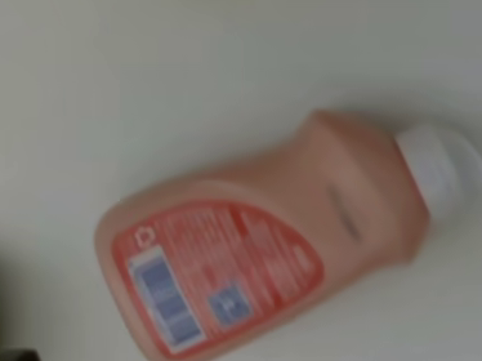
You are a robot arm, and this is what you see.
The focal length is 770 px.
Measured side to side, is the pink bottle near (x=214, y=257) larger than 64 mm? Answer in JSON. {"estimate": false}
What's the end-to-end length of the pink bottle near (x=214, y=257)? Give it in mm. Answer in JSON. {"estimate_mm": 117}
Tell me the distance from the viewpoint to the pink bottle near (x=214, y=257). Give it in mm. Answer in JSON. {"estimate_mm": 230}
